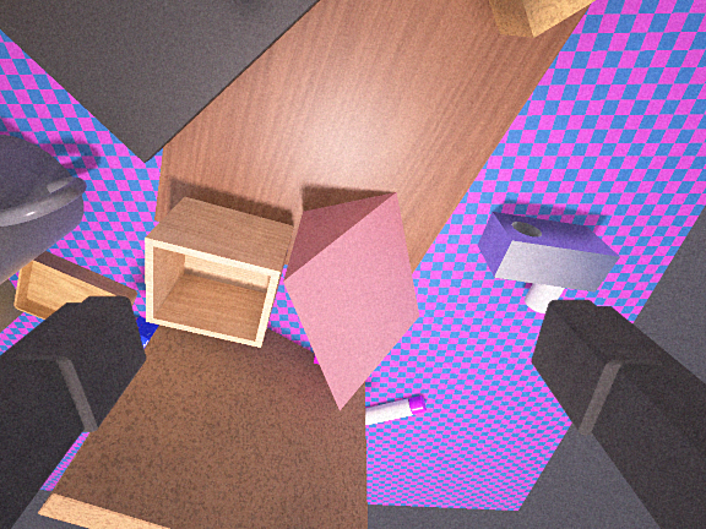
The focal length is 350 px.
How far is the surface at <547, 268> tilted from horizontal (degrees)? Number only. 0
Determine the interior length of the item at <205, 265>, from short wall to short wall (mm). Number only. 76
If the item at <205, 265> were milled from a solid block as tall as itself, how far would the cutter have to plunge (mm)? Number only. 53
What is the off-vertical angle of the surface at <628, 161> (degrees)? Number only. 90
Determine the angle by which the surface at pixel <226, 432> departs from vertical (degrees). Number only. 0
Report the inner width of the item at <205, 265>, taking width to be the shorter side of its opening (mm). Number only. 67
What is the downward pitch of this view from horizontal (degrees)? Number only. 53
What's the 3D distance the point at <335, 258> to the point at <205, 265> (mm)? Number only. 131
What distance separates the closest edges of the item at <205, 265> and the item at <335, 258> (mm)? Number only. 11
